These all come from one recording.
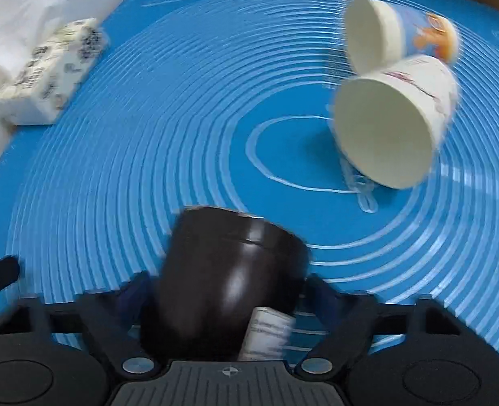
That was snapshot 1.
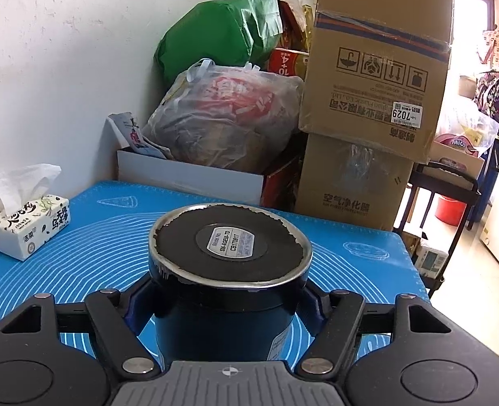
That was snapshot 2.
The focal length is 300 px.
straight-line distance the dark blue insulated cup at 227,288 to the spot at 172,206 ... 52.3 centimetres.
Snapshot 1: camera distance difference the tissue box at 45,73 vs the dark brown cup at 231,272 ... 13.3 centimetres.
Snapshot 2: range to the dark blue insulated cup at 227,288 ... 9.1 centimetres.
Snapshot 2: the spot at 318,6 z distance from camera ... 45.5 centimetres.
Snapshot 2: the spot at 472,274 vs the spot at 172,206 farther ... The spot at 472,274.
